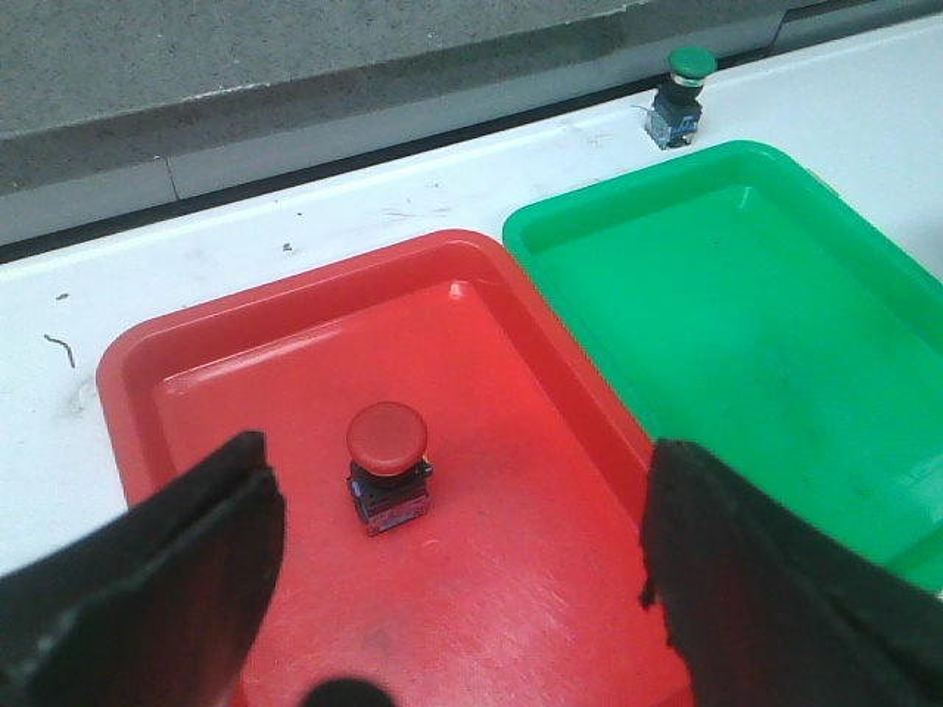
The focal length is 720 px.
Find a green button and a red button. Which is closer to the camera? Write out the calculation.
Green button: at (693, 62), depth ≈ 58.1 cm
Red button: at (388, 435), depth ≈ 33.8 cm
Compare the depths: 33.8 < 58.1
Closer: red button
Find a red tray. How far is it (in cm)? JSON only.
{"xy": [495, 600], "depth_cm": 36.9}
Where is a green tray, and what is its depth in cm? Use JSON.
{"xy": [752, 317], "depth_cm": 50.6}
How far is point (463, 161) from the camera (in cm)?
59.8
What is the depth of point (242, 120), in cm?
49.5
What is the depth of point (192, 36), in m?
0.510
